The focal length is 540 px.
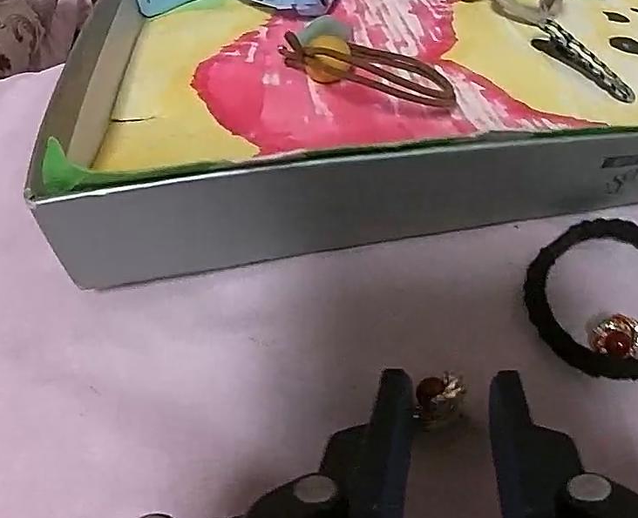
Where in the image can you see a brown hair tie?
[371, 69]

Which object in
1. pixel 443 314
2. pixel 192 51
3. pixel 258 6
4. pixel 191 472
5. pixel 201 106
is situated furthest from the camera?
pixel 258 6

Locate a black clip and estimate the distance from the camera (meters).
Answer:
(585, 64), 0.205 meters

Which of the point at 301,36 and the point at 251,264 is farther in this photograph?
the point at 301,36

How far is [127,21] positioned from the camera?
225 mm

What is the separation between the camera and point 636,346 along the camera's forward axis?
0.410 feet

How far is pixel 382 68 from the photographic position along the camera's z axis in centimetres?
20.2

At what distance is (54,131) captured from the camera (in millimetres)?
143

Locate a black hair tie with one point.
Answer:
(611, 299)

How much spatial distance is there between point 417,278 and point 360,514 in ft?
0.268

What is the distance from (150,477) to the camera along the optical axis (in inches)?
4.67

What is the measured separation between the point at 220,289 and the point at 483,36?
0.561 ft

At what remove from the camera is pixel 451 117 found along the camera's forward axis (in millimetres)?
181

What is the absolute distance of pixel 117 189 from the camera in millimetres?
118

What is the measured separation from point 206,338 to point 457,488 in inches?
2.91

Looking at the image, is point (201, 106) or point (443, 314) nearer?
point (443, 314)

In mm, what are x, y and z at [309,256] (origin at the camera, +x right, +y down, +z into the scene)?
(-3, -1, 153)

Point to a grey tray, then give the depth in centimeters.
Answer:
[458, 204], 14.1 centimeters

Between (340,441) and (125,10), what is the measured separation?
0.720ft

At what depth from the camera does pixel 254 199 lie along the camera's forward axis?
0.128 meters

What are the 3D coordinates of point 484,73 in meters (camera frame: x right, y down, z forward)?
(0.066, -0.077, 0.205)
